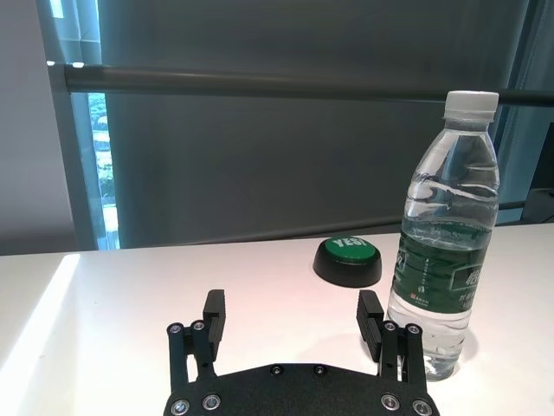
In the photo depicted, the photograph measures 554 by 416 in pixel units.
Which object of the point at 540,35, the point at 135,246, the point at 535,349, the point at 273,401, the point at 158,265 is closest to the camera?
the point at 273,401

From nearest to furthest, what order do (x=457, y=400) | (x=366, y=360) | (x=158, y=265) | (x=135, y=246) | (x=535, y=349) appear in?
(x=457, y=400), (x=366, y=360), (x=535, y=349), (x=158, y=265), (x=135, y=246)

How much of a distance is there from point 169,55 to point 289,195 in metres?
0.505

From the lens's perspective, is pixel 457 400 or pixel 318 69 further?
pixel 318 69

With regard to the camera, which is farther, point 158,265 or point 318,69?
point 318,69

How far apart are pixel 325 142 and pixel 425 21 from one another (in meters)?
0.485

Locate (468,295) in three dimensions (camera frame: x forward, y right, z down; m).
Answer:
(0.242, 0.140, 0.064)

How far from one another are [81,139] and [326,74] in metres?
0.674

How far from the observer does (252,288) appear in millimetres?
397

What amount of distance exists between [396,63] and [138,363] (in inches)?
42.24

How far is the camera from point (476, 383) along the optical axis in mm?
275

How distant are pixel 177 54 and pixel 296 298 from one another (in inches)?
27.38

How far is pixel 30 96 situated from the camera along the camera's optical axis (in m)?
0.428

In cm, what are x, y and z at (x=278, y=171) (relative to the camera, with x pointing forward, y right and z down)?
(101.2, 1.2, -10.8)

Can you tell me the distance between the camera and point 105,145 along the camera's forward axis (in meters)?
0.842

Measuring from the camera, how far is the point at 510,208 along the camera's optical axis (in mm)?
1202

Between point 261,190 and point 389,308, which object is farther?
point 261,190

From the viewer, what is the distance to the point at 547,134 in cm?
115.9

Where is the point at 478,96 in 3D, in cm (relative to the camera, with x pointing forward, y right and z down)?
(21.6, 13.1, -7.1)

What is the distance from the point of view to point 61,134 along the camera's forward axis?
469mm

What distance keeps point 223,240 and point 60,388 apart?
576 mm

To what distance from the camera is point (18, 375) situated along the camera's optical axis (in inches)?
10.46

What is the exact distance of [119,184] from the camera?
876 millimetres
